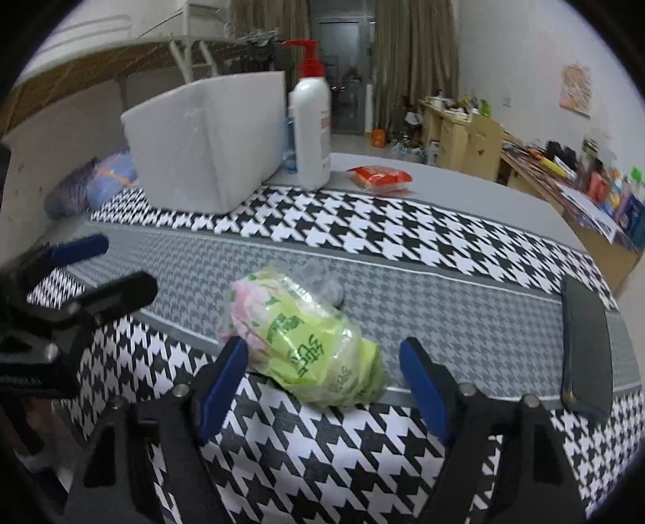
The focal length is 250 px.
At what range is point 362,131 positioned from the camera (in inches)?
130.03

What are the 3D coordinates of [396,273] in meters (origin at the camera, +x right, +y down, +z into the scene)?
(0.060, -0.001, 0.197)

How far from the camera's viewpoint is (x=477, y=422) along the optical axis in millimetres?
53

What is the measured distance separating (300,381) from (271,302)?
38mm

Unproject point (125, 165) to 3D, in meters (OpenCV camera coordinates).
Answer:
(-1.090, -0.603, 0.936)

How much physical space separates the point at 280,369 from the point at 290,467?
0.187 ft

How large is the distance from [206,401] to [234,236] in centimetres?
19.7

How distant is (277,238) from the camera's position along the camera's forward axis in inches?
9.21

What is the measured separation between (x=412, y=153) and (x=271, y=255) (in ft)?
7.60

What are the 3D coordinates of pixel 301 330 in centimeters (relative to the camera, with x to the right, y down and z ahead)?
(-0.9, 2.4, 10.3)

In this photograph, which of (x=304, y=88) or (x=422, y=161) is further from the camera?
(x=422, y=161)

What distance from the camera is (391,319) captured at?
165 mm

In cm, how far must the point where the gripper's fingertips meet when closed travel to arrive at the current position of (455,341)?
9.3

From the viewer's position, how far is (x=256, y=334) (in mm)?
113

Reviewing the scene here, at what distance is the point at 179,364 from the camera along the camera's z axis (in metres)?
0.14

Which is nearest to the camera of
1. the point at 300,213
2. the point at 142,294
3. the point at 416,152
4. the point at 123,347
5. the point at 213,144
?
the point at 142,294

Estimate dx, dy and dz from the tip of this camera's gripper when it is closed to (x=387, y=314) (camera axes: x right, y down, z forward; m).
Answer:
(0.044, -0.009, 0.039)

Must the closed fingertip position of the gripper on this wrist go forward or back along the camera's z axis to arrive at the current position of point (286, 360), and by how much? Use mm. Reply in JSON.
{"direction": "back", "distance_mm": 29}

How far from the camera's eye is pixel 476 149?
0.84 metres

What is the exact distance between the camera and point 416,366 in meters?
0.09

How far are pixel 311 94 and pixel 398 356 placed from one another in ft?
0.87

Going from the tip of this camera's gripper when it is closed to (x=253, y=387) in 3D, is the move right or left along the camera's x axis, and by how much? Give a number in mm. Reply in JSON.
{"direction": "left", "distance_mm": 42}

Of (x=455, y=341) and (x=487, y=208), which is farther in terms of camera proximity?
(x=487, y=208)

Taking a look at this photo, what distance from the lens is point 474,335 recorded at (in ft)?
0.49

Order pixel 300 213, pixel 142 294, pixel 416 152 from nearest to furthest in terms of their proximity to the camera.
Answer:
pixel 142 294 < pixel 300 213 < pixel 416 152

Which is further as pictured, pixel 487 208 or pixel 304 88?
pixel 487 208

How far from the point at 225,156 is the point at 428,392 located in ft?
0.89
